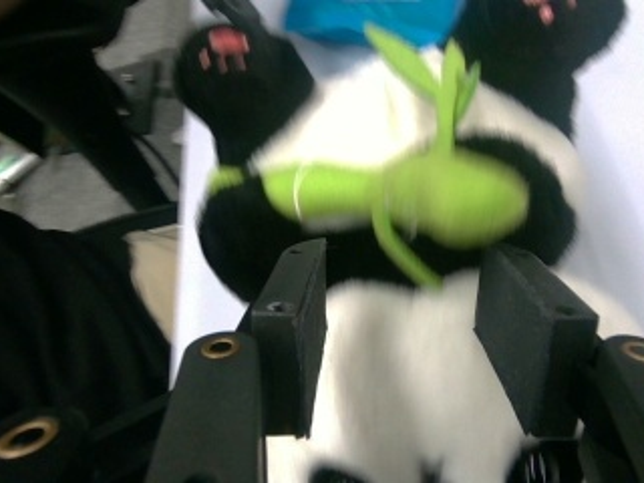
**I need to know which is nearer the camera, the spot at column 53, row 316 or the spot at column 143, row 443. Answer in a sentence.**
Of the spot at column 53, row 316 and the spot at column 143, row 443, the shallower in depth is the spot at column 143, row 443.

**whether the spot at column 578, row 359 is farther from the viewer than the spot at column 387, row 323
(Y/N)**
N

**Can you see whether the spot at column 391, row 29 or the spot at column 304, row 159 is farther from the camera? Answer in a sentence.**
As for the spot at column 391, row 29 and the spot at column 304, row 159, the farther away is the spot at column 391, row 29.

